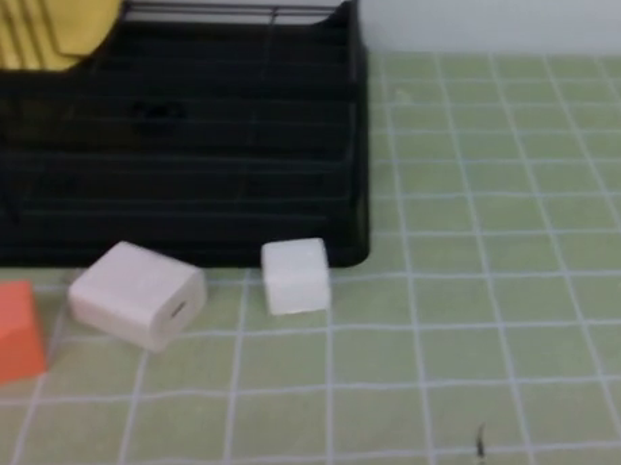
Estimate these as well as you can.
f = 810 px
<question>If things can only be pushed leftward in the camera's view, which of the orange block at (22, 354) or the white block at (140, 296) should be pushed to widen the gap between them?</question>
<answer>The orange block</answer>
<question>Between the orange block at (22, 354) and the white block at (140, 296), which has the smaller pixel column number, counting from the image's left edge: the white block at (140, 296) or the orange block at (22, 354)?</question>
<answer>The orange block</answer>
